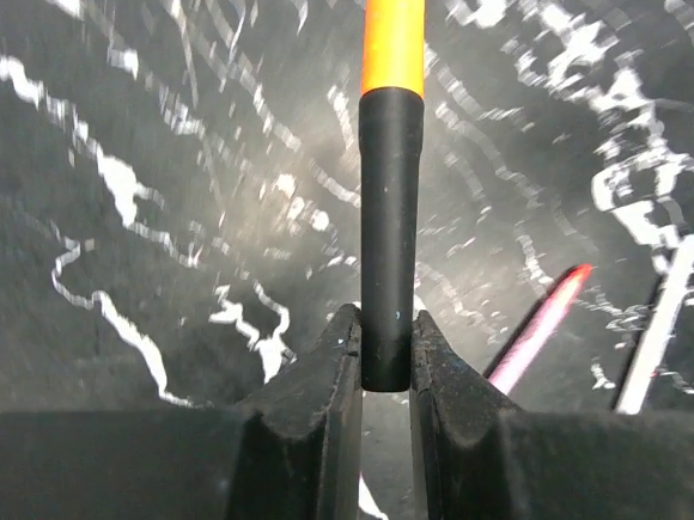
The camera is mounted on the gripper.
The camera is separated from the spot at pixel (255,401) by 0.08 m.
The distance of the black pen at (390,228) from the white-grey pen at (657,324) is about 0.20 m.
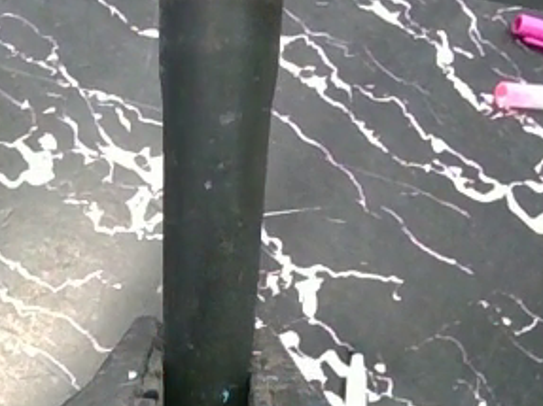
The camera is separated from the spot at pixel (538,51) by 0.47 m.
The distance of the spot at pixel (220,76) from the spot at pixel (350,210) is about 0.29 m.
